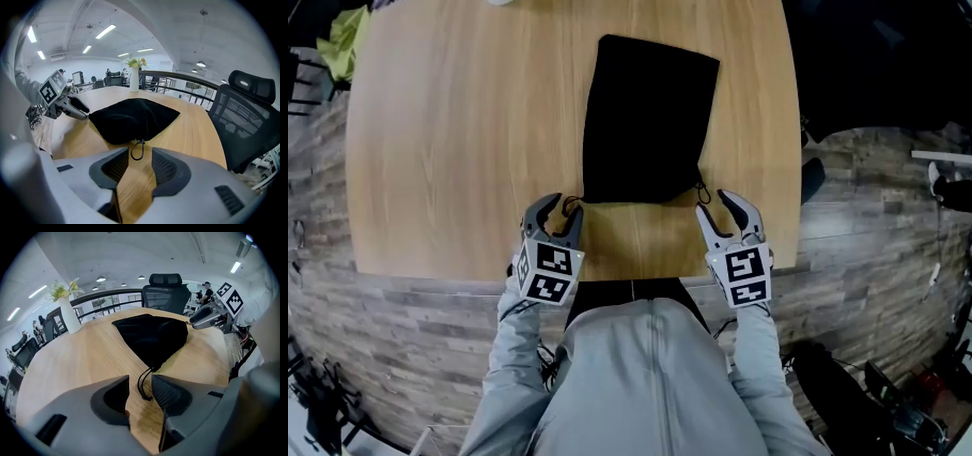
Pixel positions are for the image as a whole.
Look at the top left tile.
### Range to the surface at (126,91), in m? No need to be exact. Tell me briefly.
I'd estimate 0.7m.

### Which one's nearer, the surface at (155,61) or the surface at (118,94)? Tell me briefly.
The surface at (118,94), it seems.

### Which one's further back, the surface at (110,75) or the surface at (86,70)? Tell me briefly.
The surface at (86,70) is further away.

